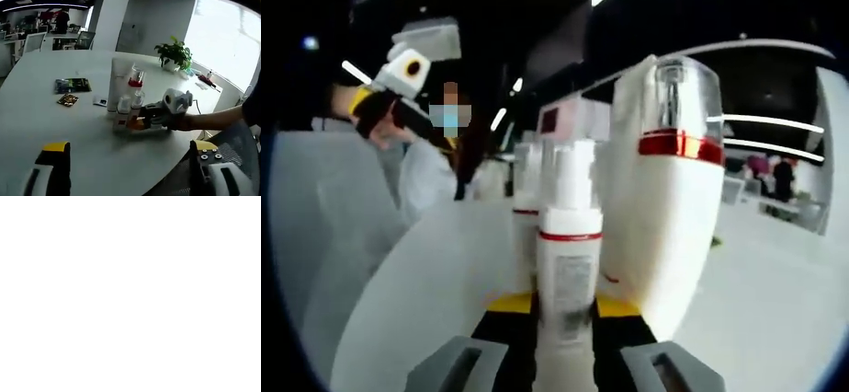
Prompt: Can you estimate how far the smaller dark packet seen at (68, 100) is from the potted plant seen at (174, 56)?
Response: About 965 mm.

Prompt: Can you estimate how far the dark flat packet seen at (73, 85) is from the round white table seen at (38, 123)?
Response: About 237 mm.

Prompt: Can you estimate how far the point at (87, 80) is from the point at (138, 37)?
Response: About 3113 mm.

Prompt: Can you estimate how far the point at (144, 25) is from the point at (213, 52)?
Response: About 2076 mm.

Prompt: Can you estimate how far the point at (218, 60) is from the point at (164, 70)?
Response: About 1668 mm.

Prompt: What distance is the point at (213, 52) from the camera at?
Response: About 1742 mm.

